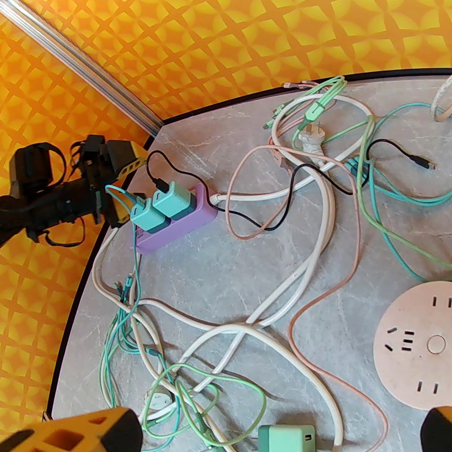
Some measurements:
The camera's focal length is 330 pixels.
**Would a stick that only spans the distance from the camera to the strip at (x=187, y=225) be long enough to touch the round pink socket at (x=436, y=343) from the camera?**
Yes.

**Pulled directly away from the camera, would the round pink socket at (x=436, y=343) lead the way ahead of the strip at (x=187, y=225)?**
No.

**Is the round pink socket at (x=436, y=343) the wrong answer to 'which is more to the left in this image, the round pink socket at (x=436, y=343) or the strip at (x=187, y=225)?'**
Yes.

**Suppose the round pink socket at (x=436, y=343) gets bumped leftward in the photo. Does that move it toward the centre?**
Yes.

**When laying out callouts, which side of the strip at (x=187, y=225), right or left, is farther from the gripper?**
Left.

